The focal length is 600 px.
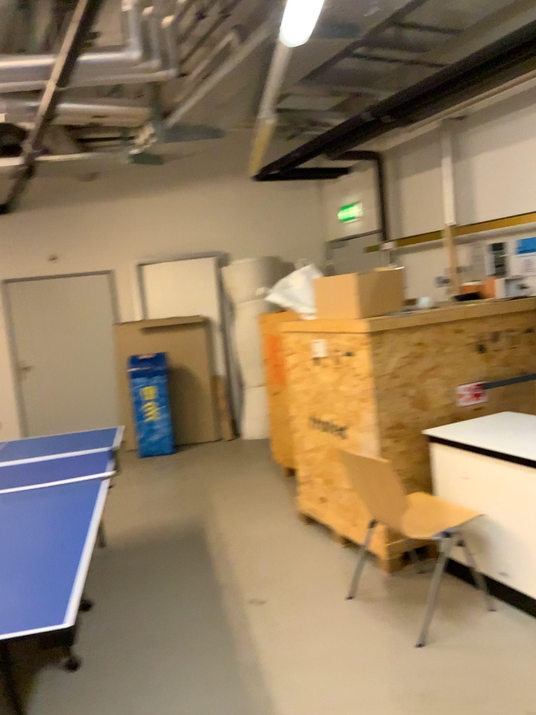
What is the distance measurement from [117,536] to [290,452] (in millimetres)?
1327

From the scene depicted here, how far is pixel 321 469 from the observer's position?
139 inches

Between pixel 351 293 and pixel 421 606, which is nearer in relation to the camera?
pixel 421 606

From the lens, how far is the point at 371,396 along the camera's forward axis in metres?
3.21

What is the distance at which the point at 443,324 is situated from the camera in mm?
3441

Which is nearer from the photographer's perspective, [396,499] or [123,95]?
[396,499]

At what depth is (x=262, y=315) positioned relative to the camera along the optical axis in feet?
12.8

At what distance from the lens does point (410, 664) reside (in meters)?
2.44

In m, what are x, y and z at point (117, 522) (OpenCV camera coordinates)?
(-1.09, 1.26, 4.37)

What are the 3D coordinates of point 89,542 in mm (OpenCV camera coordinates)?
(-648, 702, 2184)

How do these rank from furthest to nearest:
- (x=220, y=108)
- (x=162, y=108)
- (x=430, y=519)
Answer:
(x=162, y=108) > (x=220, y=108) > (x=430, y=519)

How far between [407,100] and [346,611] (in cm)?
338

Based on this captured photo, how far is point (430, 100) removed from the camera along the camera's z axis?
4137 millimetres

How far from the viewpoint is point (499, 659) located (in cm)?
243

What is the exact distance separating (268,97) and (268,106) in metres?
0.12

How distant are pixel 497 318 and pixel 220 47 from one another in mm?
2216

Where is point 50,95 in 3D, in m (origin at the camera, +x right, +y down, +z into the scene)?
(-1.42, -1.67, 3.93)

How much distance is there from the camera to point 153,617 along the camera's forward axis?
9.87 feet

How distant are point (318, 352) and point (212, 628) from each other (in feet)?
5.08

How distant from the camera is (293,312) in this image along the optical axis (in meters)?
3.70

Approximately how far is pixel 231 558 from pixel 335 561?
0.63 m

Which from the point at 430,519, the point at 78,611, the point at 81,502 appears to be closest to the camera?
the point at 81,502

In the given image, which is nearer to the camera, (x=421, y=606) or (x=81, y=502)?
(x=81, y=502)
